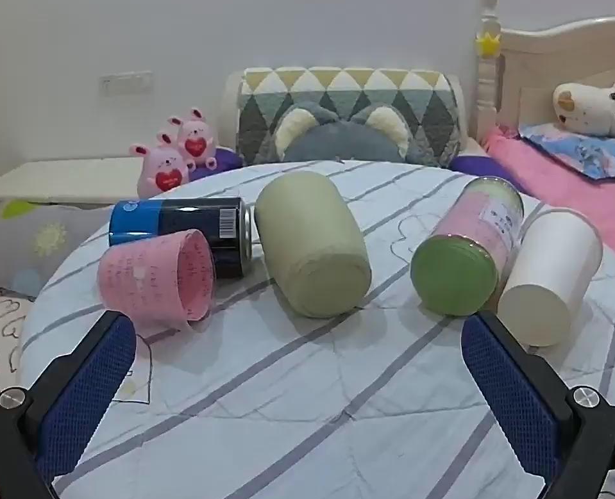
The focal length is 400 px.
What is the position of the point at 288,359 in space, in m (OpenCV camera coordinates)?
(-0.012, 0.069, 0.239)

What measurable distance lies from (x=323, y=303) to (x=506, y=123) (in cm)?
123.6

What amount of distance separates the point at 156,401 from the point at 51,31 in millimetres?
1612

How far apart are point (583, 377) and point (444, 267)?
12.6 centimetres

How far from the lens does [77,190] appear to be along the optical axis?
3.748 feet

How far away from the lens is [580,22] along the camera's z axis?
3.211ft

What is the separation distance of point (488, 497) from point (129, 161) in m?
1.53

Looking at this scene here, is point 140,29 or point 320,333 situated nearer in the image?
point 320,333

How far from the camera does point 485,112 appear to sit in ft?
3.87

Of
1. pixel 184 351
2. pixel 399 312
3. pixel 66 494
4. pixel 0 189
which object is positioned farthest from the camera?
pixel 0 189

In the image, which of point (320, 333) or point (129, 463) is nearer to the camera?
point (129, 463)

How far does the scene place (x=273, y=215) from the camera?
293mm

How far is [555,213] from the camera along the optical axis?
0.26m

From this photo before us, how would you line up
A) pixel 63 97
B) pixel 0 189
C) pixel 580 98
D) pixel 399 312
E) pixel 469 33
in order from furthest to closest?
pixel 63 97 > pixel 0 189 > pixel 469 33 > pixel 580 98 > pixel 399 312

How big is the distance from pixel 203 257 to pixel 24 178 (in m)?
1.48

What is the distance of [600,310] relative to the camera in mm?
249

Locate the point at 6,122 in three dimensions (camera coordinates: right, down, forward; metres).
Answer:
(-1.389, -0.535, 1.358)

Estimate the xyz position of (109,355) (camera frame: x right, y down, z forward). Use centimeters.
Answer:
(-5.2, 3.0, 9.4)

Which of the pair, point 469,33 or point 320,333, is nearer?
point 320,333

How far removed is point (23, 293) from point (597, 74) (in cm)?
201.5

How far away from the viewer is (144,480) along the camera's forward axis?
15.9cm

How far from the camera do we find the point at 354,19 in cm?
109.4

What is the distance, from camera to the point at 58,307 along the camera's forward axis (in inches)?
10.62
